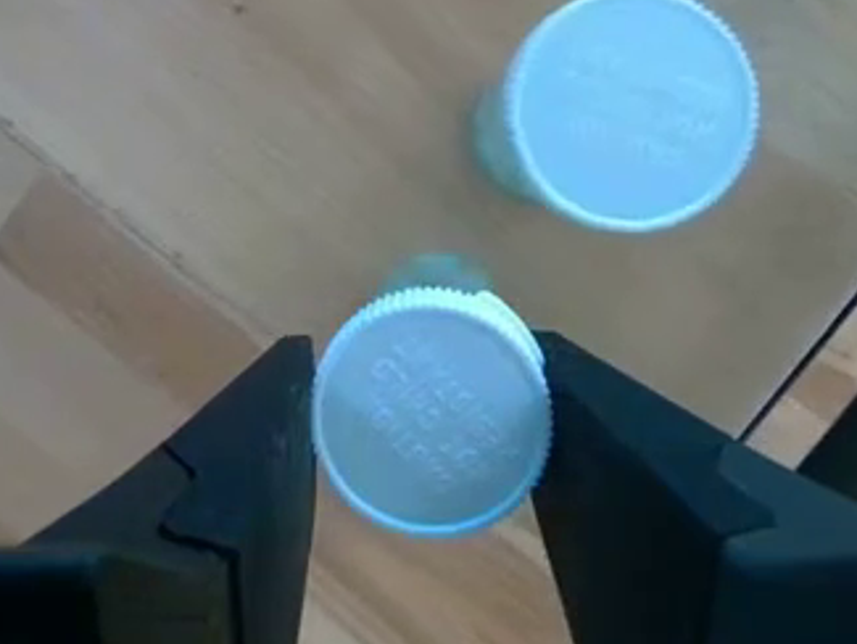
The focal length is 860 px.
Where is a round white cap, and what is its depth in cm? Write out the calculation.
Location: (431, 407)
Opposite edges: (431, 289), (431, 534)
Span in pixels = 534 - 289 = 245 px
Real span: about 2.7 cm
Distance = focal length * real span / span in pixels = 860 * 2.7 / 245 = 9.5 cm
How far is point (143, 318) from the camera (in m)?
0.308
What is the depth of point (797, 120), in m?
0.150
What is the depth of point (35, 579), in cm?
3.5
